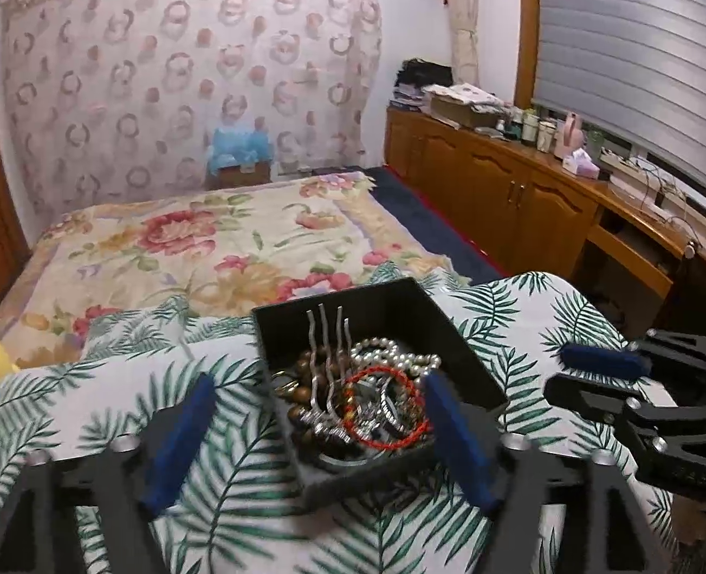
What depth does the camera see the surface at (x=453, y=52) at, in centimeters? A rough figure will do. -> 166 cm
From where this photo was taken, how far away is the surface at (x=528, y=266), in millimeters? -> 1333 mm
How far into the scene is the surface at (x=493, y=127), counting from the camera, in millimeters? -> 1492 mm
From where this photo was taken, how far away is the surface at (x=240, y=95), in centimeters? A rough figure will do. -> 160 cm
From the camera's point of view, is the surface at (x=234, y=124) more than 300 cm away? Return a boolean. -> false
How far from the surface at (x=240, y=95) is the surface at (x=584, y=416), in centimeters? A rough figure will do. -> 202 cm
